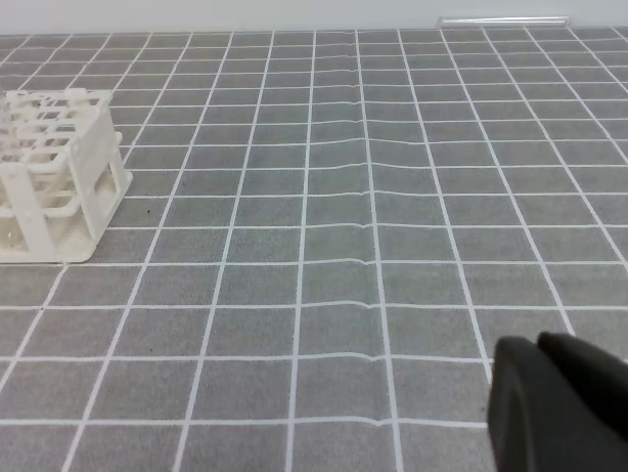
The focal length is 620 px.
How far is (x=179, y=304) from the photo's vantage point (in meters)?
0.35

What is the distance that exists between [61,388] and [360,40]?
0.52m

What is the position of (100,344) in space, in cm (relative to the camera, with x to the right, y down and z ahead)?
(-11.2, 5.7, 32.4)

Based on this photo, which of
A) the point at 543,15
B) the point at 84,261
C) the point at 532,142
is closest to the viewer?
the point at 84,261

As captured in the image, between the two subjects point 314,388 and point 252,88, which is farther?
point 252,88

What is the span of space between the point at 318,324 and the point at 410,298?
0.181ft

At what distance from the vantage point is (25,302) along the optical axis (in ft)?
1.16

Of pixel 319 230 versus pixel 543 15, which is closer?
pixel 319 230

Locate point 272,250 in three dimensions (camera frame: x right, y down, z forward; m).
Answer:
(-0.026, 0.009, 0.387)

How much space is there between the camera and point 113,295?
35.5 centimetres

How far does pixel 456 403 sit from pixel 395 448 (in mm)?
39

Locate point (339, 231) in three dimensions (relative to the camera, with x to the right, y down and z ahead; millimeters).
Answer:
(16, -3, 401)

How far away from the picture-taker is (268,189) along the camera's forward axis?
17.59 inches

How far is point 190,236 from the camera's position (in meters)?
0.40

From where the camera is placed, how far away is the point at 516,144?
19.40 inches

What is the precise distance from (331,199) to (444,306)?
0.417 ft

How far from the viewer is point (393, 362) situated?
0.31 m

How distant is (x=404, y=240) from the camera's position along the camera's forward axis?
39.3 centimetres

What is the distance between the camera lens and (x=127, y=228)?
0.41 m

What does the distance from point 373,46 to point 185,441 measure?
1.700ft

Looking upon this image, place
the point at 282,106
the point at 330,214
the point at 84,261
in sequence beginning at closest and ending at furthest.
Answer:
1. the point at 84,261
2. the point at 330,214
3. the point at 282,106

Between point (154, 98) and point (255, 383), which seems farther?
point (154, 98)

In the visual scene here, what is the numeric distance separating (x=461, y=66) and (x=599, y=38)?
177mm
